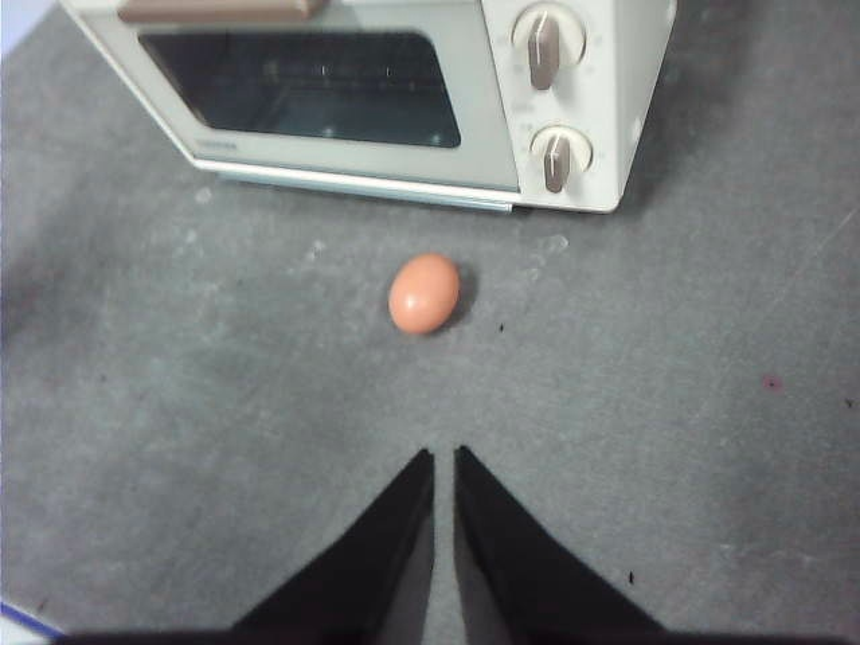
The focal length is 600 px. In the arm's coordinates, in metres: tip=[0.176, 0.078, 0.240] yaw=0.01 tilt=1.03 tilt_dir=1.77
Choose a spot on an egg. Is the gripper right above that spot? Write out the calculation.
Egg: pixel (425, 288)
Spot straight below the gripper: (570, 642)
Offset right in the picture ≈ -0.063 m
Offset up in the picture ≈ 0.196 m
Picture right, in the arm's axes = (cos(yaw), sin(yaw)) = (cos(0.01), sin(0.01)) = (1.000, 0.010)
Picture up, in the arm's axes = (-sin(yaw), cos(yaw)) = (-0.010, 1.000)
Move = offset right * picture right + offset up * picture up = -0.063 * (1.000, 0.010) + 0.196 * (-0.010, 1.000) = (-0.065, 0.195) m
Target = tip + move = (0.176, 0.078) + (-0.065, 0.195) = (0.111, 0.273) m
Length of the move = sqrt((-0.065)^2 + 0.195^2) = 0.206 m
Lined up (within 0.02 m)? 0.206 >= 0.02, so no
